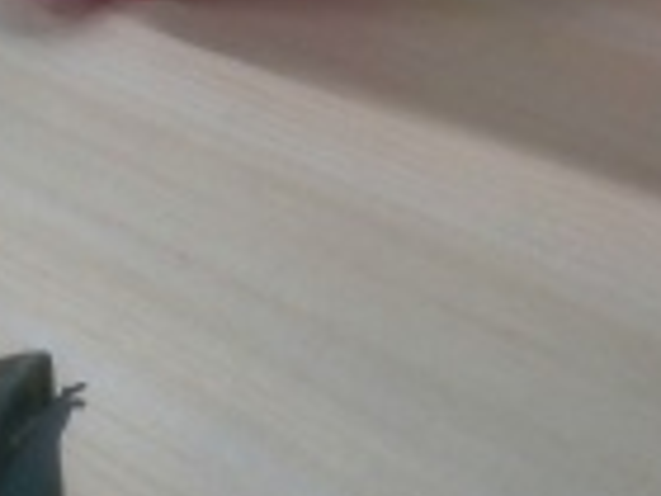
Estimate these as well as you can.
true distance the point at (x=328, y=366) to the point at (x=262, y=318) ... 1.3 cm
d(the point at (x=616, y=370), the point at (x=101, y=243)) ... 8.2 cm
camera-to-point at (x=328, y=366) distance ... 14.8 cm
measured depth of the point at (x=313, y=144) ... 17.6 cm
